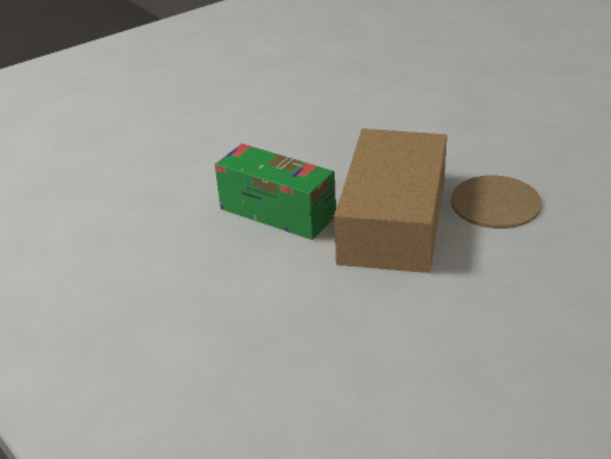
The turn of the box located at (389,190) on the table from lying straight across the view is 78°.
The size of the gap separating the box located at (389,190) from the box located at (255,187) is 13 millimeters.
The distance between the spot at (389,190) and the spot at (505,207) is 136 millimeters.
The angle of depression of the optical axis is 36°.
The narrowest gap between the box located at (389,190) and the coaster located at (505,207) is 9 millimeters.
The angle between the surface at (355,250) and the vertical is 0°.
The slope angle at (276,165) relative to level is 0°.
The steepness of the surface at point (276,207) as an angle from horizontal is 90°.
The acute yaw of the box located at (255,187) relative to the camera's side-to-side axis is 33°.
